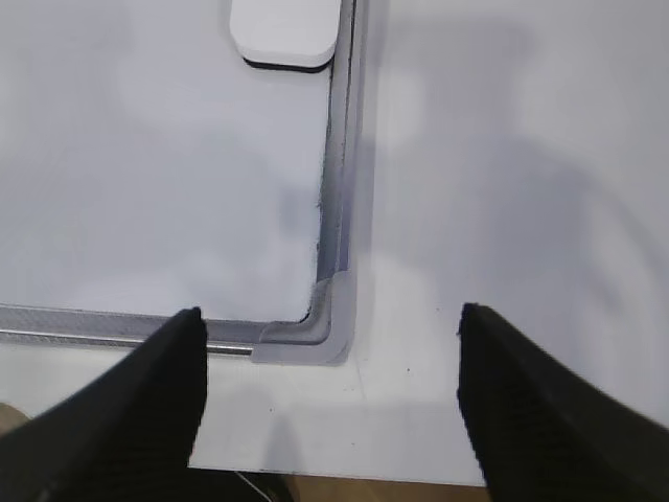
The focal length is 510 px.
viewer distance to the point at 246,23: 29 cm
viewer distance to the point at 619,237: 29 cm
viewer distance to the point at 606,473: 6 cm
viewer distance to the point at 79,32: 32 cm
viewer distance to the point at 629,360: 27 cm
viewer distance to the point at 386,94: 32 cm
